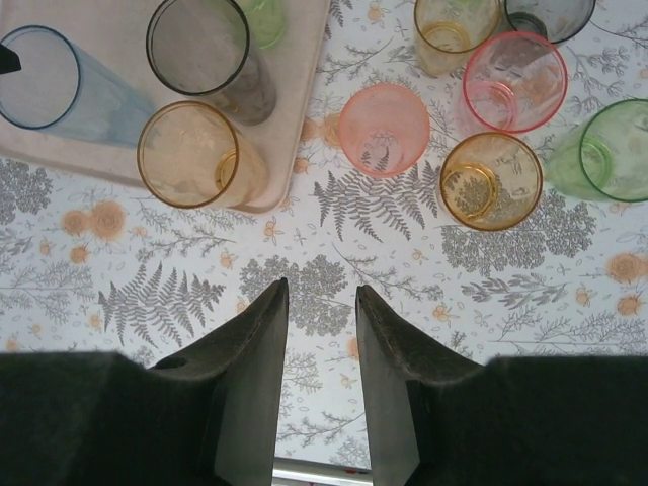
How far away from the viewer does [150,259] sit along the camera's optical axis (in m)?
0.463

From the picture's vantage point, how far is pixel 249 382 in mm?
76

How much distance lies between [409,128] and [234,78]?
0.154m

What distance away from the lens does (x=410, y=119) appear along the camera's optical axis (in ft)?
1.106

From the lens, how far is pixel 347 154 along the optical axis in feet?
1.127

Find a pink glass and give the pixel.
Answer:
(385,130)

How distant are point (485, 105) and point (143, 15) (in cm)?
39.6

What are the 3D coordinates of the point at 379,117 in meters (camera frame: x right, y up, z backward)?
(0.052, 0.121, -0.391)

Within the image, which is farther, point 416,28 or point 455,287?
point 455,287

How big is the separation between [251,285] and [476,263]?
24.6cm

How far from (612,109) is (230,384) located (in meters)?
0.383

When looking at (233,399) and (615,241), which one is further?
(615,241)

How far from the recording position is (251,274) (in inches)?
17.70

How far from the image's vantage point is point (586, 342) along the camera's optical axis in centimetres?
41.1

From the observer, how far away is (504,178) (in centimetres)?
39.8

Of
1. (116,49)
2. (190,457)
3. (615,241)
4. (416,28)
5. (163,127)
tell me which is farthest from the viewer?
(116,49)

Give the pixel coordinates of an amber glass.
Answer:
(490,180)

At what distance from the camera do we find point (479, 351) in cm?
42.4

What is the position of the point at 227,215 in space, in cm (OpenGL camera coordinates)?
(-11.2, 3.0, -45.1)
